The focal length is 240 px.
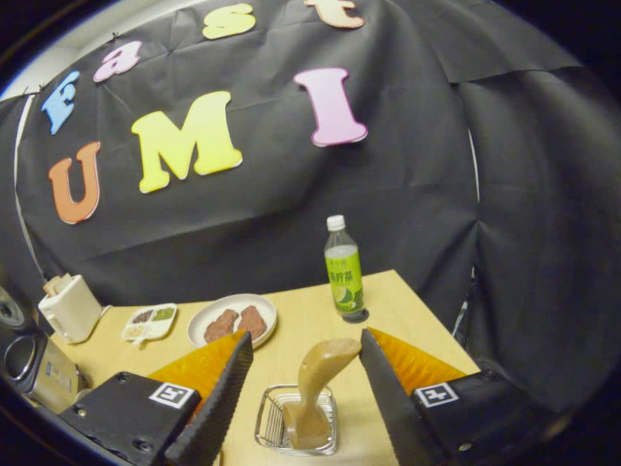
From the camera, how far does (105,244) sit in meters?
0.623

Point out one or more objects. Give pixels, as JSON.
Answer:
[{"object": "chopstick holder", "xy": [272, 425]}, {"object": "wooden spoon", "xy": [314, 391]}]

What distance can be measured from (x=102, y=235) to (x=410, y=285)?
1127 mm

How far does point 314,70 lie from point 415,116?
36.4 cm

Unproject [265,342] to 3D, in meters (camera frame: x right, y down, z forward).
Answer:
(-0.085, 0.235, 0.404)

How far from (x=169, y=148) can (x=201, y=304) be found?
0.552m

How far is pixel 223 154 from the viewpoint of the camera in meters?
0.645

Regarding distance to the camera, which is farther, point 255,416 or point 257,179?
point 257,179

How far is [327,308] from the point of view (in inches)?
19.03

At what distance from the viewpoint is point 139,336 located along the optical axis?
1.379 feet

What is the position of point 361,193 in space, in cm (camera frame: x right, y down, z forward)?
(15.3, -13.4, 69.7)

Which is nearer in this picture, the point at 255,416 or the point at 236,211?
the point at 255,416

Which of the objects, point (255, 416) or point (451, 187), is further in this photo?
point (451, 187)

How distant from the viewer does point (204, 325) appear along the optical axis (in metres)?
0.463

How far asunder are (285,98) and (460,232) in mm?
750

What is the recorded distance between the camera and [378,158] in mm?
674

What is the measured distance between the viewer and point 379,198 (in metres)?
0.702

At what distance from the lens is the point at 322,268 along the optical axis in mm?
746
